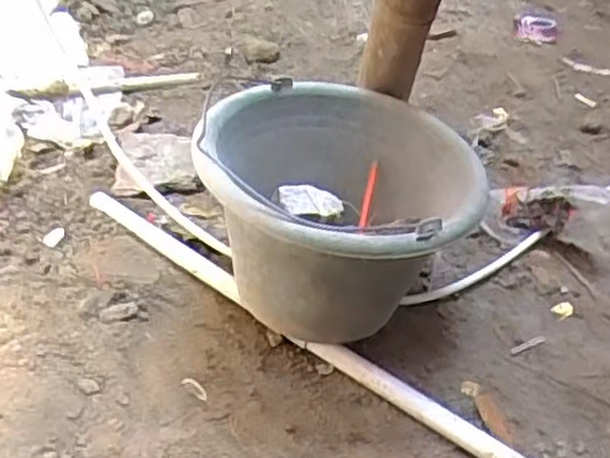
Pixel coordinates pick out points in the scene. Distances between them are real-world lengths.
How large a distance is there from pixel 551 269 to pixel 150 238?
43.1 cm

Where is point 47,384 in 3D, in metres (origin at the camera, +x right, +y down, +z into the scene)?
(-0.220, 0.133, 0.648)

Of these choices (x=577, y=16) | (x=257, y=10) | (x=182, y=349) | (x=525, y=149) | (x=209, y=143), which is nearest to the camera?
(x=209, y=143)

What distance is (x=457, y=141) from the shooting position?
2.192ft

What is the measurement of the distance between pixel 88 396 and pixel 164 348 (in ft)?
0.255

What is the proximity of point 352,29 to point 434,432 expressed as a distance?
702 mm

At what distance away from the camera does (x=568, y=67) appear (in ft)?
3.760

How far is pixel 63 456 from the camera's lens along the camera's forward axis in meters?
0.607

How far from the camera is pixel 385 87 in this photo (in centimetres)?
75.6

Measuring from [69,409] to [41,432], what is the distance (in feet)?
0.097

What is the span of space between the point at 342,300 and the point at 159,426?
185 millimetres

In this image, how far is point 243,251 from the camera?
0.631m

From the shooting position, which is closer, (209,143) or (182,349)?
(209,143)

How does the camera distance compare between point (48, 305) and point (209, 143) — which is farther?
point (48, 305)

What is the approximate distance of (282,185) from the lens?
72.6 cm

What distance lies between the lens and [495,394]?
673mm

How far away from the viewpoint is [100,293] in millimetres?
716

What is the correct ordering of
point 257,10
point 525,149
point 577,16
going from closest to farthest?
point 525,149
point 257,10
point 577,16

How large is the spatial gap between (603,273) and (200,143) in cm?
48.9

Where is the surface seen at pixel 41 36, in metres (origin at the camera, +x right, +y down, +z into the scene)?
(-0.348, -0.255, 0.979)

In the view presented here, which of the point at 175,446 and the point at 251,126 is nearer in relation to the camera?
the point at 175,446

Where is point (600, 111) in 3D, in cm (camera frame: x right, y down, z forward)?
(42.9, -17.0, 104.9)

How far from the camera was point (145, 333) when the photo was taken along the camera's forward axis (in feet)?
2.280
